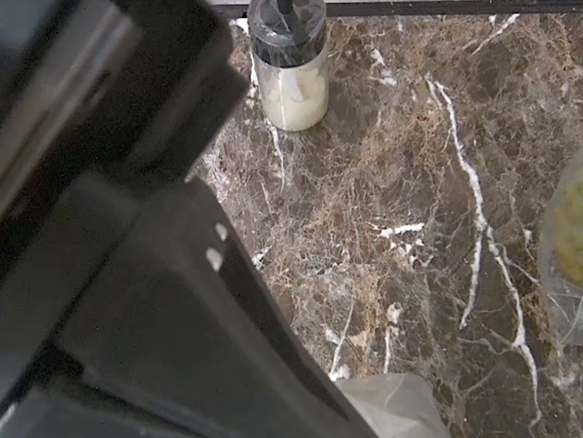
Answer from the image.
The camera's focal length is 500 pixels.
Question: Looking from the camera, how much further away is pixel (313,432) than pixel (10,335)?
Answer: 2.3 centimeters

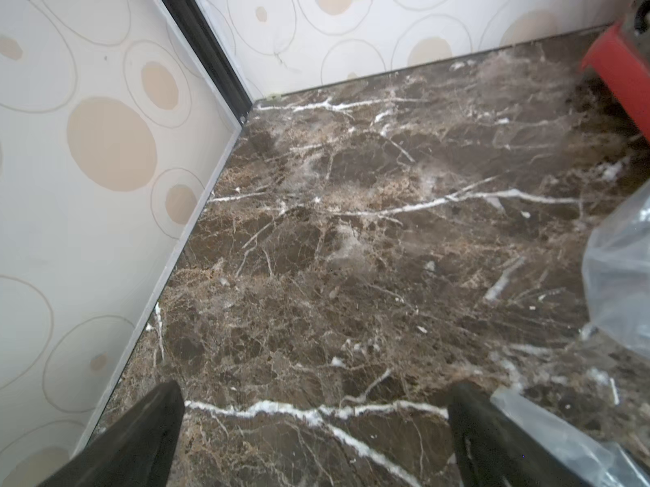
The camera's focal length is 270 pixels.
Question: Looking from the camera, how much further away is pixel (193,158) than pixel (600,357)?
A. 51.5 centimeters
B. 26.6 centimeters
Answer: B

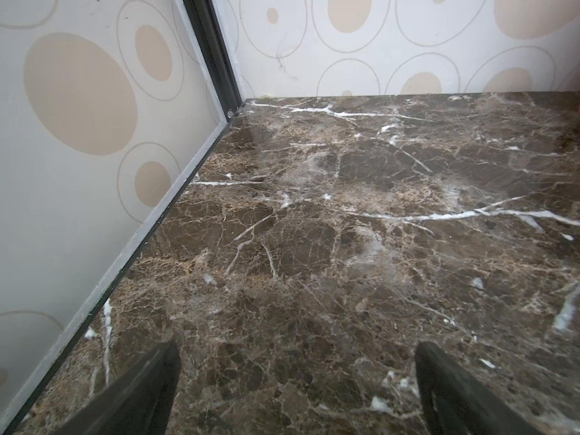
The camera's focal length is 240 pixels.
Question: Looking from the camera, how much further away is pixel (73,262) than pixel (448,197)?
A. 3.5 centimeters
B. 9.8 centimeters
C. 5.8 centimeters
Answer: A

